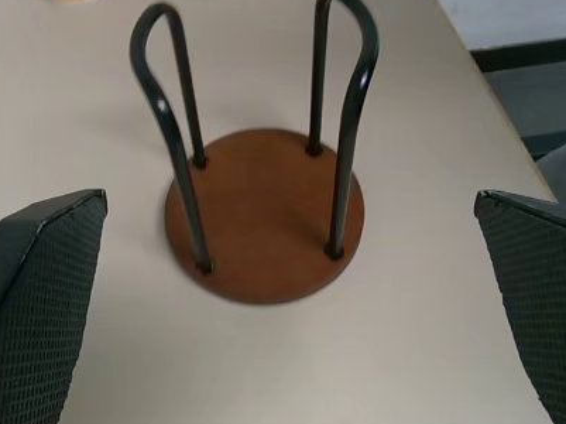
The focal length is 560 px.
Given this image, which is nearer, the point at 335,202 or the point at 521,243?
the point at 521,243

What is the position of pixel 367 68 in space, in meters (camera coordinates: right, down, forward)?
(0.028, -0.048, 0.184)

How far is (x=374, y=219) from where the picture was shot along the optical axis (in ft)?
0.967

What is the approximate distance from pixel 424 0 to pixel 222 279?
0.246 m

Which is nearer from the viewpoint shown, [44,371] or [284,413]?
[44,371]

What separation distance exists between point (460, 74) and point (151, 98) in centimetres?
23.7

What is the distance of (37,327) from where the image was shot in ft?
0.234

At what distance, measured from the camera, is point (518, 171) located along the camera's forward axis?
0.313 meters

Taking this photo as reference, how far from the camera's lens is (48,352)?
0.247 feet

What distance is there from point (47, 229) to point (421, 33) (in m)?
0.340

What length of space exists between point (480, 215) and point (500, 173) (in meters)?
0.219

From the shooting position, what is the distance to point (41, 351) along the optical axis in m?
0.072

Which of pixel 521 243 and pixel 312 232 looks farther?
pixel 312 232

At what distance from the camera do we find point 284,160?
30.4 cm

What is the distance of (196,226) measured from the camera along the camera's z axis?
0.233m

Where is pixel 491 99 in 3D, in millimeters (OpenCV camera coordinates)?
(125, -68, 341)

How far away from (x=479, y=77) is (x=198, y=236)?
214 mm

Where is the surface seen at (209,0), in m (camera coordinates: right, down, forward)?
(-0.052, -0.152, 0.386)

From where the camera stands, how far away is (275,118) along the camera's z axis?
32.7 cm

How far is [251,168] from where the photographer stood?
0.991 ft
